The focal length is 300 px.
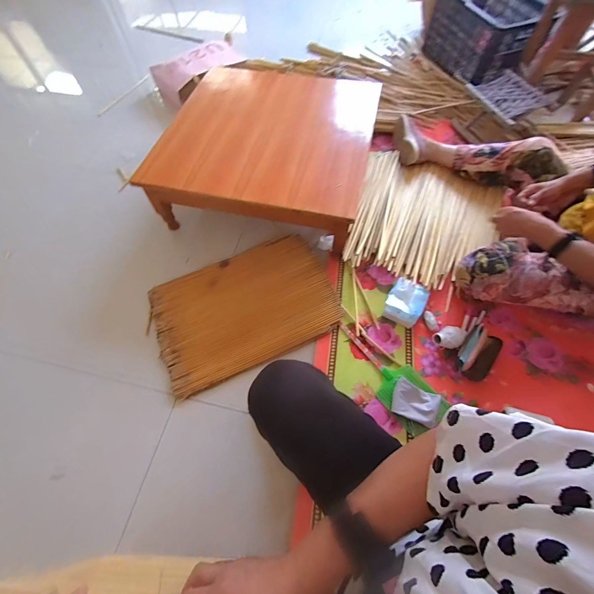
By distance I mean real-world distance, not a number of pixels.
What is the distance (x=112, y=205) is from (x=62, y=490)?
4.017ft

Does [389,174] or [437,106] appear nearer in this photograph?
[389,174]

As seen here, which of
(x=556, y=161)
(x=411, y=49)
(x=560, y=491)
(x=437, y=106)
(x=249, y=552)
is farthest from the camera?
(x=411, y=49)

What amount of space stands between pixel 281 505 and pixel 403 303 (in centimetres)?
66.1

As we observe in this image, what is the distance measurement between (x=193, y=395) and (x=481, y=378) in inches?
33.26

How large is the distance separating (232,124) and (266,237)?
422mm

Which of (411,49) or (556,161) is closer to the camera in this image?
(556,161)

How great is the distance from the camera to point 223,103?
118.2 centimetres

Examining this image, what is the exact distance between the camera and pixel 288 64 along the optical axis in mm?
1664

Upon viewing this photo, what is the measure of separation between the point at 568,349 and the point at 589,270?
0.339 m

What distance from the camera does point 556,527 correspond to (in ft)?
0.591

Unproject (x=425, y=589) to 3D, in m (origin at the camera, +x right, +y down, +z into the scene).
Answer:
(0.102, 0.233, 0.237)

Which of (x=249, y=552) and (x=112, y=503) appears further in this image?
(x=112, y=503)

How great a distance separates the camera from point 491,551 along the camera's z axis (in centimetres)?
21.8

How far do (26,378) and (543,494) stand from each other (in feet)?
4.585

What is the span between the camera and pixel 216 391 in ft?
2.843

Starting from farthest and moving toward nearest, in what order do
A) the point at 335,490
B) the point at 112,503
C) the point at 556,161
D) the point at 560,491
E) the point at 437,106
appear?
the point at 437,106 → the point at 556,161 → the point at 112,503 → the point at 335,490 → the point at 560,491

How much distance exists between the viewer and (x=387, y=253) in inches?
40.21

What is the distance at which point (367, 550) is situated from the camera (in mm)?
309

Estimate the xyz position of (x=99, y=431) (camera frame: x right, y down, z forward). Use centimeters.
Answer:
(-72.4, 49.3, 109.4)

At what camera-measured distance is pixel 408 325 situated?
951mm

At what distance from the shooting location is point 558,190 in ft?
3.673

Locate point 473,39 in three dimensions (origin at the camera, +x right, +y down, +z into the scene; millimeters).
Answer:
(919, -1340, 1553)
